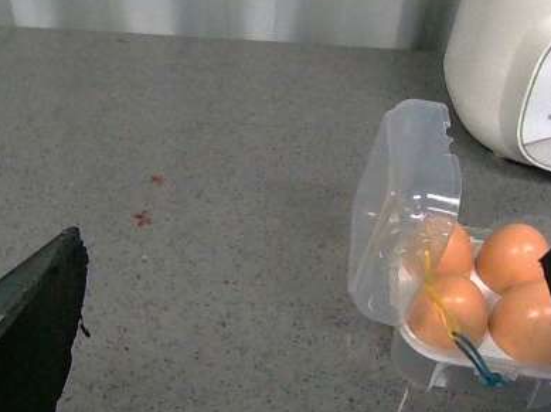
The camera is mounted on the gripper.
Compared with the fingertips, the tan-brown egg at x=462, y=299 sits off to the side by 9.2 centimetres to the right.
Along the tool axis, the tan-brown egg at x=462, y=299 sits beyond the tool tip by 12.8 centimetres.
